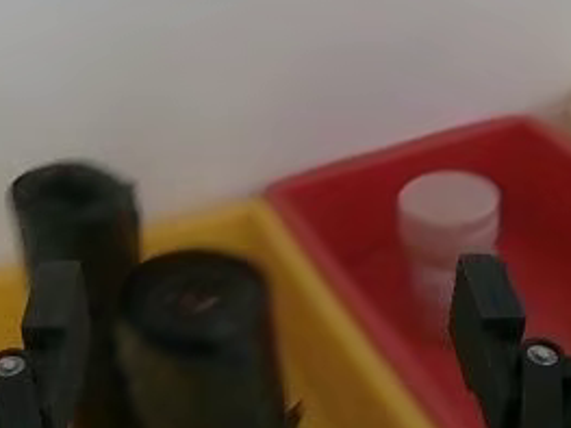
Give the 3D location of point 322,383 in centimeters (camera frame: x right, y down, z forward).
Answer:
(1.8, 8.3, 42.1)

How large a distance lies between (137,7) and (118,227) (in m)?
0.144

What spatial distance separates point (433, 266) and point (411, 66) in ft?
0.414

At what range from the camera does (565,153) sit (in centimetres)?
52.2

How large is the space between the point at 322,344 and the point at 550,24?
0.261 meters

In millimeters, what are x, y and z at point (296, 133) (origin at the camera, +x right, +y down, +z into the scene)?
(6, -46, 491)

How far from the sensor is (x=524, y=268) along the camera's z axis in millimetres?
534

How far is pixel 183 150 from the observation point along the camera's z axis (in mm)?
465

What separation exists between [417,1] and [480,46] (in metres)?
0.056

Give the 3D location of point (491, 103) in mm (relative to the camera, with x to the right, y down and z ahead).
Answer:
(128, -69, 541)

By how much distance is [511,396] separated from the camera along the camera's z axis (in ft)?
0.490

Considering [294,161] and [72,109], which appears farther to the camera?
[294,161]

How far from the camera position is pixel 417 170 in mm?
527

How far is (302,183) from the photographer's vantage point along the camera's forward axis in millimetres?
498

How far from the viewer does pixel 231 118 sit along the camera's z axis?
0.469 m

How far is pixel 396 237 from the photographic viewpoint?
0.542 m

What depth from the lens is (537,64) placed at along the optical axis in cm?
54.4

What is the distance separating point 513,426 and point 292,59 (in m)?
0.345

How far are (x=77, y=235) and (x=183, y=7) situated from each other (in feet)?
0.536
